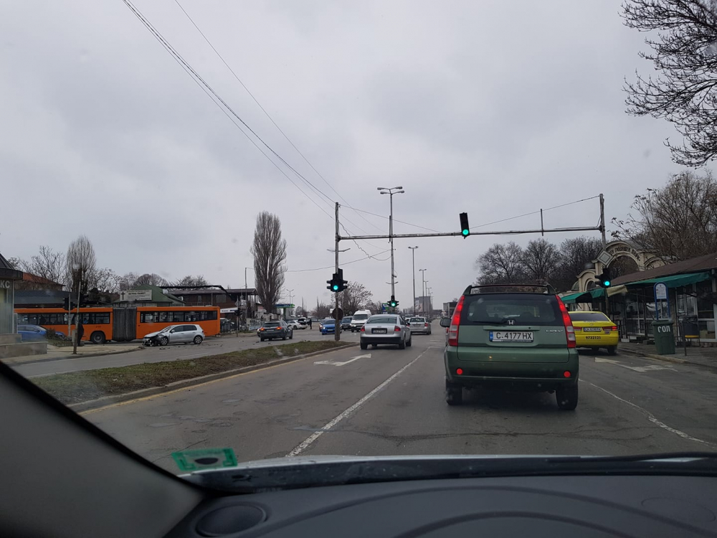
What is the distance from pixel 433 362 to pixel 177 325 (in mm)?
24324

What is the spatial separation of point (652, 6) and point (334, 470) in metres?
13.3

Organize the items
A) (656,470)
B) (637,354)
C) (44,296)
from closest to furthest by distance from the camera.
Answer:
(656,470), (637,354), (44,296)

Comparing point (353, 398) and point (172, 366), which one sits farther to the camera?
point (172, 366)

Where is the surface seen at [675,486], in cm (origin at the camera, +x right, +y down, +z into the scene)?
(142, 97, 229)

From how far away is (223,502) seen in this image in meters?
2.38

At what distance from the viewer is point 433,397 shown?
29.9ft

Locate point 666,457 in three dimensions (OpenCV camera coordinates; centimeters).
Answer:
(158, 97, 263)

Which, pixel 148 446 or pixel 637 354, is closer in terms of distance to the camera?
pixel 148 446

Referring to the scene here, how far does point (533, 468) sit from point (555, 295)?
5533 millimetres

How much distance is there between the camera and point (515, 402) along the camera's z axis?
8.47m

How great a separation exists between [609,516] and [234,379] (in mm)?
11046

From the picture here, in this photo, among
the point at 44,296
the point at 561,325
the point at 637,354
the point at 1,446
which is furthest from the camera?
the point at 44,296

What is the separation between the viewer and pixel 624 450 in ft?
17.8

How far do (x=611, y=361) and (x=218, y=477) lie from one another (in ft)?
55.5

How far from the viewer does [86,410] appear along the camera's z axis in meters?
7.46

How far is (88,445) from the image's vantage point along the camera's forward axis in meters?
2.10

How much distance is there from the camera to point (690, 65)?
1172 centimetres

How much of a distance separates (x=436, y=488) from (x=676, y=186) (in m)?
42.2

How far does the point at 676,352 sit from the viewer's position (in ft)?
62.5

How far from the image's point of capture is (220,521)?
2176 millimetres

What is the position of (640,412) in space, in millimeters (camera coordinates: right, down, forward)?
(4189, 2135, 7609)
